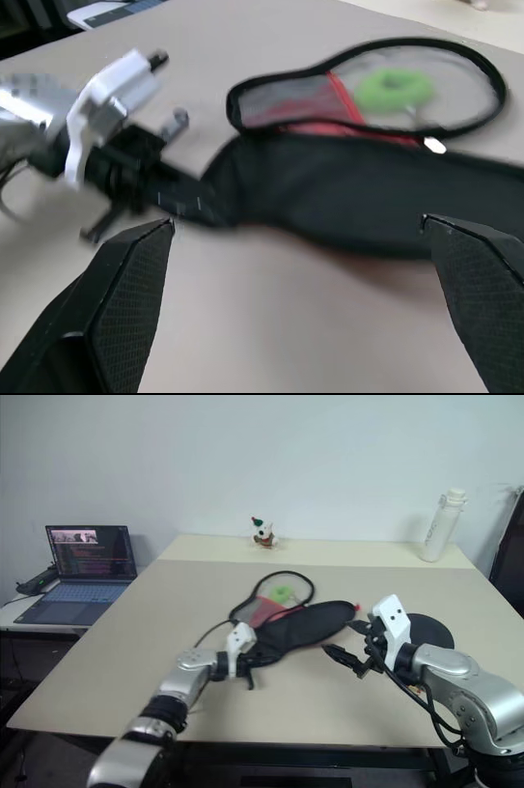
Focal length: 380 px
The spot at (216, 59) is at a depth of 48.2 centimeters.
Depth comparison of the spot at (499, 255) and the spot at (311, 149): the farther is the spot at (311, 149).
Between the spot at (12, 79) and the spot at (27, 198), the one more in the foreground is the spot at (12, 79).
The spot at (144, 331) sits 8.0 centimeters from the camera.
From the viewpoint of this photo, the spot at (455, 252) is 9.0 centimeters away.
